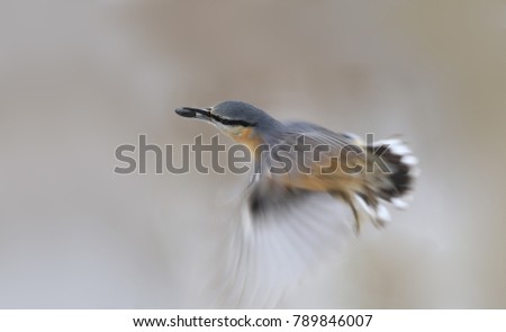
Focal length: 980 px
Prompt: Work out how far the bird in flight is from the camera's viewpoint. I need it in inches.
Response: ~21.1 in.

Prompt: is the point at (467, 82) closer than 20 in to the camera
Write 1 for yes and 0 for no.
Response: 0

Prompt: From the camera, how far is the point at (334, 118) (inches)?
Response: ~25.9 in.

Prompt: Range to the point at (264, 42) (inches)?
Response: ~26.4 in.

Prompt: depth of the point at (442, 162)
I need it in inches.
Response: ~26.0 in.

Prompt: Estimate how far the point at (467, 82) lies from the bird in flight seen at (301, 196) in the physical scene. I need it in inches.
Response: ~7.5 in.

